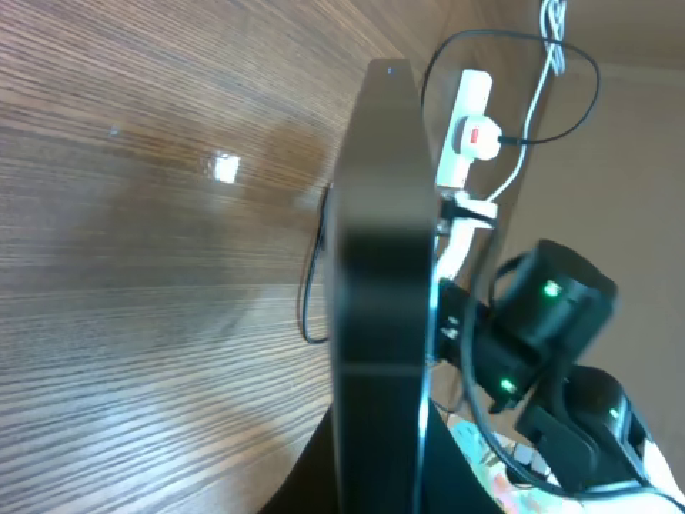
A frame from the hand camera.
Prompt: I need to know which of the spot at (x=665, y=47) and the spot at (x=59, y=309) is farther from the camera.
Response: spot at (x=665, y=47)

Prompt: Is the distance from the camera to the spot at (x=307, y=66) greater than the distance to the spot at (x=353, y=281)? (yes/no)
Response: yes

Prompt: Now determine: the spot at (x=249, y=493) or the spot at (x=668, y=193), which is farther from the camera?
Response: spot at (x=668, y=193)

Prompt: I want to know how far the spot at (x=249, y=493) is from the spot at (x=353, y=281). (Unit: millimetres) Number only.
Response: 476

